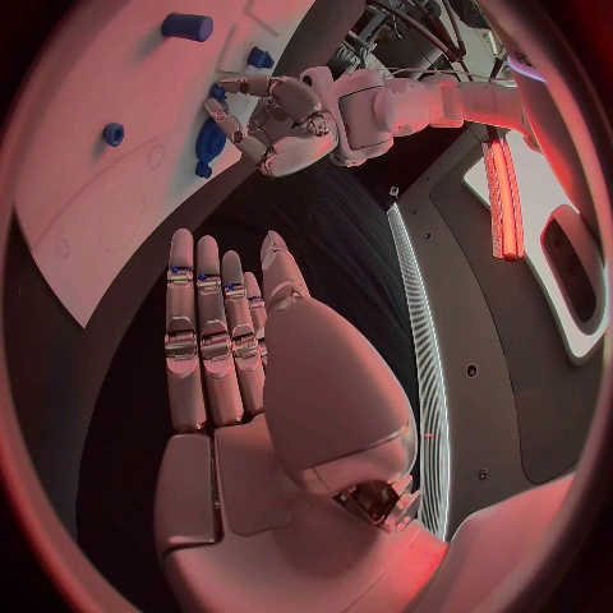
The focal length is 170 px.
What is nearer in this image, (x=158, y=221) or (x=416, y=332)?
(x=158, y=221)

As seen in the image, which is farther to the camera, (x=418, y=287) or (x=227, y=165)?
(x=418, y=287)

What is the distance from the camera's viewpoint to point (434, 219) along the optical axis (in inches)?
68.85

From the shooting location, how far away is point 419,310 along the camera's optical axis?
1606 mm

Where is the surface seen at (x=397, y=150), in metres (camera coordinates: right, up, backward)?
(1.519, 1.970, -2.024)

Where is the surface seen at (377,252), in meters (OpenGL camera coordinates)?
(0.785, 0.445, -1.641)

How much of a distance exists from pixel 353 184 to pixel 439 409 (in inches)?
88.71

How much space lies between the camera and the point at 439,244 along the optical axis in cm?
159.9

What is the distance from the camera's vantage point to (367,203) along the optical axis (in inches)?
80.95

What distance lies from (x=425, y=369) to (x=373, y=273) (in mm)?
897

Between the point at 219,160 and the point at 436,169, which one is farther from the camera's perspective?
the point at 436,169

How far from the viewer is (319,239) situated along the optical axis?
1.051m

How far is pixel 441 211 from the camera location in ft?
5.515

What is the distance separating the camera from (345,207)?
4.968 feet

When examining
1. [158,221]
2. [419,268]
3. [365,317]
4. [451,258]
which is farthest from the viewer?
[419,268]

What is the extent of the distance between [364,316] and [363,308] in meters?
0.046

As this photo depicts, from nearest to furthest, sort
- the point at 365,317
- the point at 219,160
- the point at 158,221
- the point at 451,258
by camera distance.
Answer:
1. the point at 158,221
2. the point at 219,160
3. the point at 365,317
4. the point at 451,258

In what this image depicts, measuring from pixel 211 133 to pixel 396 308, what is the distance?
1710 millimetres

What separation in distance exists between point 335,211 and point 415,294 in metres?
1.218

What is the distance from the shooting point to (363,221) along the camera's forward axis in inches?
66.48

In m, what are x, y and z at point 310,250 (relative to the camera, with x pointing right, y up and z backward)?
(0.054, 0.249, -0.951)

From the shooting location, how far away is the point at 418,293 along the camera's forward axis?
5.535 ft

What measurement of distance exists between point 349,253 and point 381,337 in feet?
1.817
